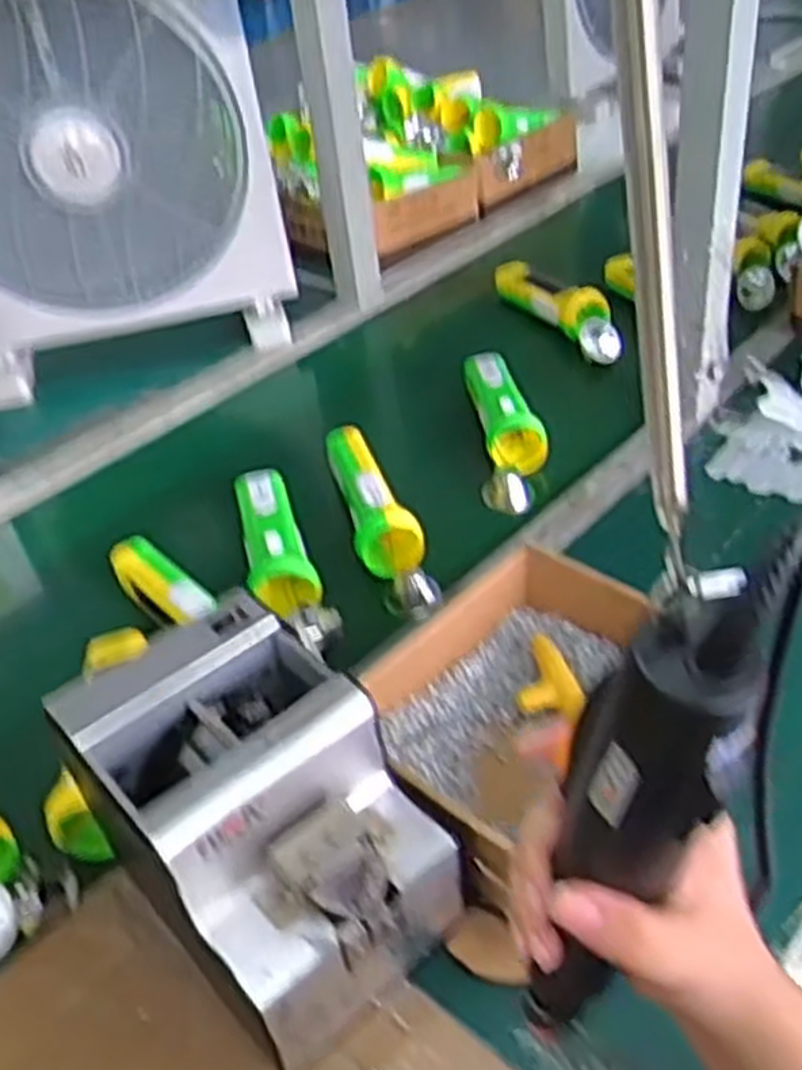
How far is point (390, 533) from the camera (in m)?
0.798
